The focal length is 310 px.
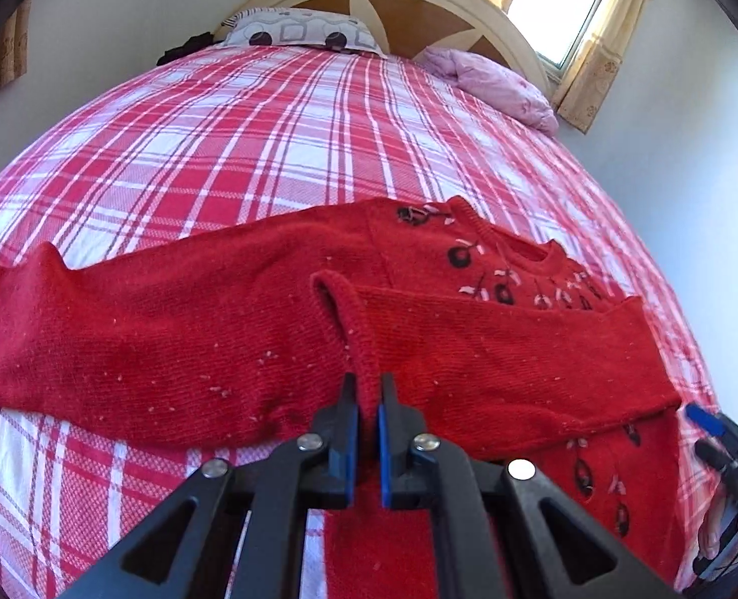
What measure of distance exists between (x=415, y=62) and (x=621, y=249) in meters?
1.227

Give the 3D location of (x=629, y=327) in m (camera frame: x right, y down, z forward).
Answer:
(0.330, 0.033, 0.284)

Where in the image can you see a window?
(558,8)

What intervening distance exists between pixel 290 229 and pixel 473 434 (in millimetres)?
177

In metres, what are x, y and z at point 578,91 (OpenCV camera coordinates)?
(1.151, -1.156, 1.096)

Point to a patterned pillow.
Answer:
(302, 31)

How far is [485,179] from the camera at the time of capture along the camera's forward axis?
39.6 cm

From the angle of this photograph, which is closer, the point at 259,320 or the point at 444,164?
the point at 259,320

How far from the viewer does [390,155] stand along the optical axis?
0.330 m

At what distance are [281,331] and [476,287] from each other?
0.496ft

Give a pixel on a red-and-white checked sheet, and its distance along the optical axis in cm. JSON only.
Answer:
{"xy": [125, 188], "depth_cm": 19.9}

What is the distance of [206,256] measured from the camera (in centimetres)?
17.7

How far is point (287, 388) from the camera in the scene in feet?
0.464

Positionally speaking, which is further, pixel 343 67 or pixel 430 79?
pixel 430 79

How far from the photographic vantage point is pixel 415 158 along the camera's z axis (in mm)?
348

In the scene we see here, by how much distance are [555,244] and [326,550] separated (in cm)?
37.8

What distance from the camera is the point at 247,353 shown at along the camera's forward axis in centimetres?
14.7

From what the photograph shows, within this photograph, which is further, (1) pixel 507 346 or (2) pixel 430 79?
(2) pixel 430 79

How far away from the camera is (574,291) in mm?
280

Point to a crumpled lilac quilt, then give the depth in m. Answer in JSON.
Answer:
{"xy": [497, 86], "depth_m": 0.887}

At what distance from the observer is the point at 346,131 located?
34.7 cm

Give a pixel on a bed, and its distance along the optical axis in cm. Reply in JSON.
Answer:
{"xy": [257, 129], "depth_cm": 30.1}
